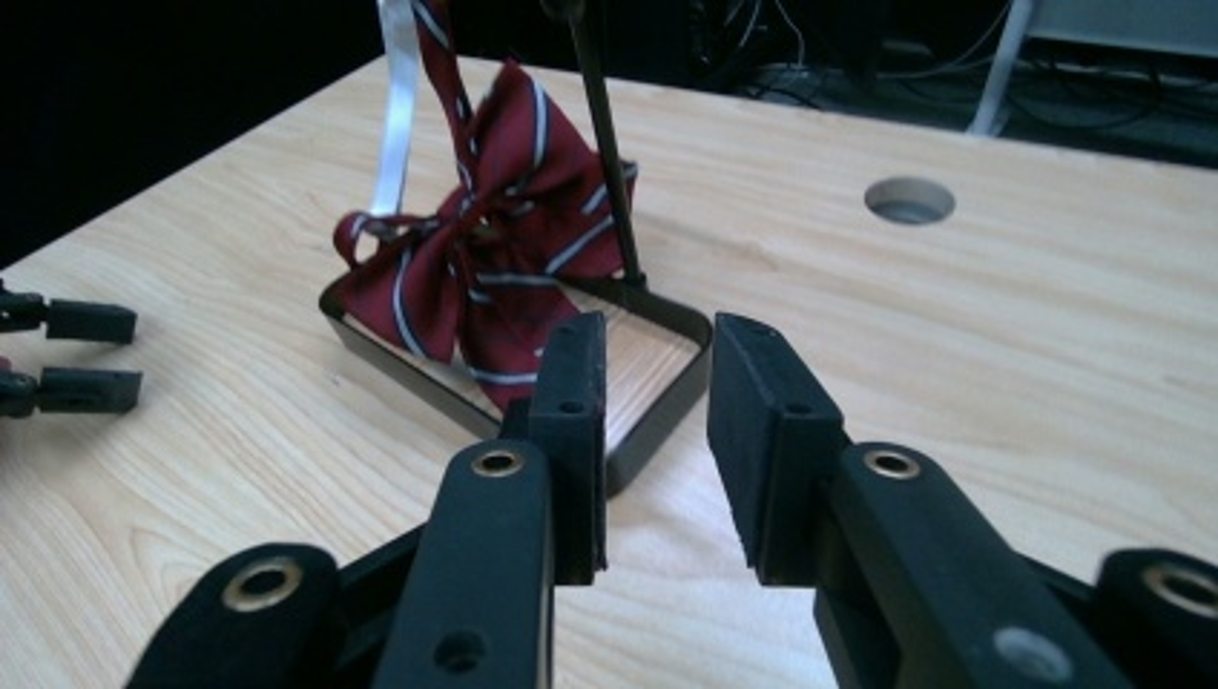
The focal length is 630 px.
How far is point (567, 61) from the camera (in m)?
1.546
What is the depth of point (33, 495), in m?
0.307
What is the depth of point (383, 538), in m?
0.262
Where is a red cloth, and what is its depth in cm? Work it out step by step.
Pixel: (455, 285)
Edge pixels: (375, 332), (545, 97)
Apparent size = √((545 − 375)² + (332 − 97)²) = 290 px
Actual size ≈ 12.4 cm
Distance from the camera = focal length × actual size / apparent size = 630 × 12.4 / 290 = 26.9 cm
